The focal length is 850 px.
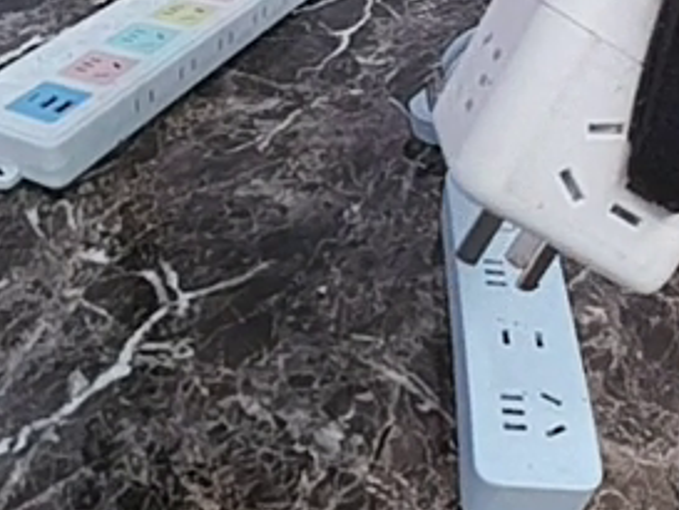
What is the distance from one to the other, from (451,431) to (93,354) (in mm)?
139

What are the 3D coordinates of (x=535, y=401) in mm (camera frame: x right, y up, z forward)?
(68, -48, 283)

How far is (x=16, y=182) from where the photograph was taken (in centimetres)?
39.8

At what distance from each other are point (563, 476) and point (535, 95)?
5.60 inches

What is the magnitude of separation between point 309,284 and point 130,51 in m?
0.18

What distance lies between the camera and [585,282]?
376 millimetres

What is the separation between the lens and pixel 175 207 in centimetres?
39.5

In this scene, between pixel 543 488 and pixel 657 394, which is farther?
pixel 657 394

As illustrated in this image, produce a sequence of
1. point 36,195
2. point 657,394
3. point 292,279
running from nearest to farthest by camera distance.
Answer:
point 657,394
point 292,279
point 36,195

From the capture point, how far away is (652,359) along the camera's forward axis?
342mm

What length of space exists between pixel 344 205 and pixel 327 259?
0.140 ft

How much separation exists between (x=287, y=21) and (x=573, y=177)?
427 mm

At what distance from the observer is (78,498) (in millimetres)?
267

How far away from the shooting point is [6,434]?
284mm

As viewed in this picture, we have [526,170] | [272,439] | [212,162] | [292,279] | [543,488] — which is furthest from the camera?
[212,162]

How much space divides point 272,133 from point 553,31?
30.1cm

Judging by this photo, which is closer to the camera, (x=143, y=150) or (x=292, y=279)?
(x=292, y=279)

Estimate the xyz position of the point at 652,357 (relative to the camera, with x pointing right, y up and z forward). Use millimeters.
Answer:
(133, -41, 343)

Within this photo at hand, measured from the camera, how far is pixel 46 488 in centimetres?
26.8

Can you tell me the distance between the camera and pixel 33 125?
0.39 m

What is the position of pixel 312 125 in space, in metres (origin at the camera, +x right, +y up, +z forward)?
(-0.014, 0.070, 0.459)

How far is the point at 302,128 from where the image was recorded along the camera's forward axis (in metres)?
0.46

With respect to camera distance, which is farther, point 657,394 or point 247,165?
point 247,165
